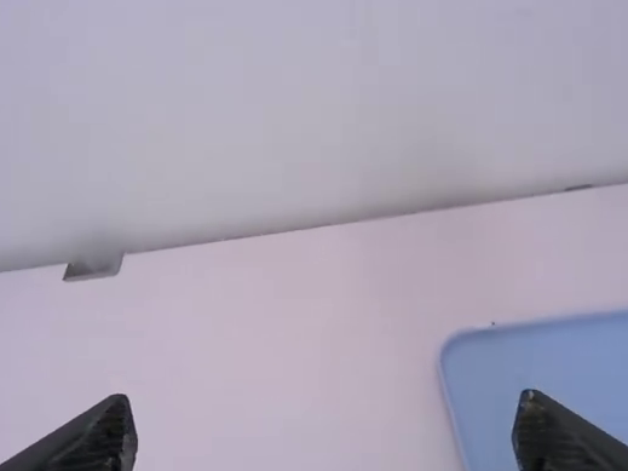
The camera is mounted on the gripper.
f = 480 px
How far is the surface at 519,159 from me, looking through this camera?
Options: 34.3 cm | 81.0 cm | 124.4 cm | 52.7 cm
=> 52.7 cm
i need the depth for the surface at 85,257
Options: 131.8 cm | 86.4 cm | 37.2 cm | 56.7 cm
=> 56.7 cm
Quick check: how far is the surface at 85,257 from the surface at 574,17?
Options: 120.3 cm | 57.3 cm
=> 57.3 cm
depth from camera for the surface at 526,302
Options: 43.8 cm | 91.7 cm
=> 43.8 cm
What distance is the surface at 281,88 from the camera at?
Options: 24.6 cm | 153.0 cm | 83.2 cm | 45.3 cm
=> 45.3 cm
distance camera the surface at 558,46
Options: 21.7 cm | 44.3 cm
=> 44.3 cm
